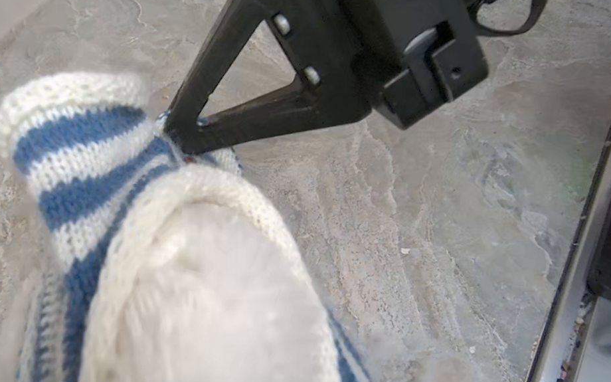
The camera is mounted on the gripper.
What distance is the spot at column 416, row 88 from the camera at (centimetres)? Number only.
16.0
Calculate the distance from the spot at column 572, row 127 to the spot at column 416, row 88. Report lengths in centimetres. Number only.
38.9
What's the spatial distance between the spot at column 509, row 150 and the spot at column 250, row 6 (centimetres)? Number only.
37.5
